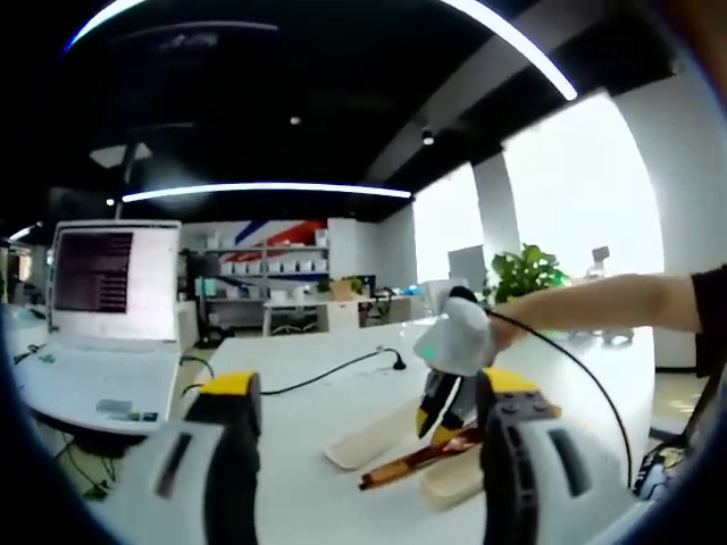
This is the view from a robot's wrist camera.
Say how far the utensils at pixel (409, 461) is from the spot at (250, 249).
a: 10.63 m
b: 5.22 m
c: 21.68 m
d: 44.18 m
b: 5.22 m
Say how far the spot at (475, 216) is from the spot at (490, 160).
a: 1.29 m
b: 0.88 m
b: 0.88 m
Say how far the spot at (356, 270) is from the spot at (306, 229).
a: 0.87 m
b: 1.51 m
b: 1.51 m
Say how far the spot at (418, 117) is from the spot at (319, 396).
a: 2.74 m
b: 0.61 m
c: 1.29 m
a: 2.74 m
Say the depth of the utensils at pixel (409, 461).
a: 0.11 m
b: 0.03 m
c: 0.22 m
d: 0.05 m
c: 0.22 m
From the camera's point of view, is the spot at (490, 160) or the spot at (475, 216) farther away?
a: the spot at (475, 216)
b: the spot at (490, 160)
a: the spot at (475, 216)
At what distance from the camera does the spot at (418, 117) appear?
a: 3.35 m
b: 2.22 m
b: 2.22 m
